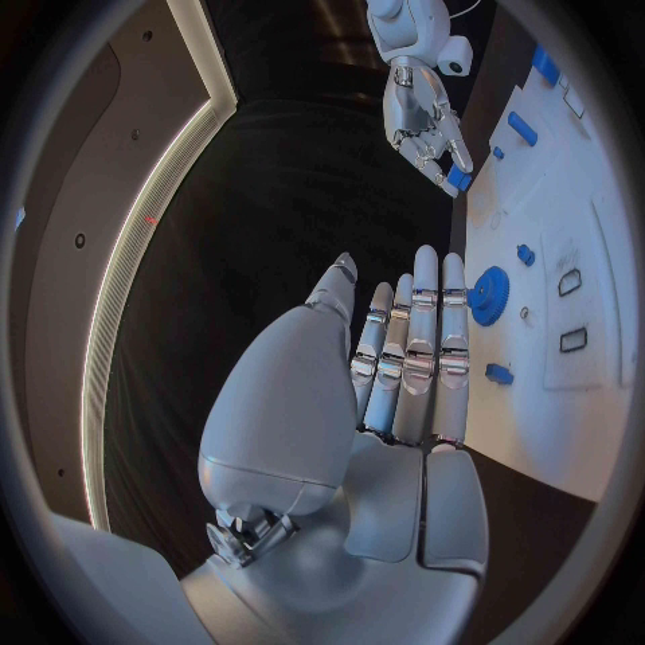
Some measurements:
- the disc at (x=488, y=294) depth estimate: 6.4 in
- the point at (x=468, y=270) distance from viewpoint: 9.8 in
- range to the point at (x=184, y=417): 22.6 in
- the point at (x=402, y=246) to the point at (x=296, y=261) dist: 15.6 in
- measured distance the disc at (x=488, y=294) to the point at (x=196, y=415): 34.2 in
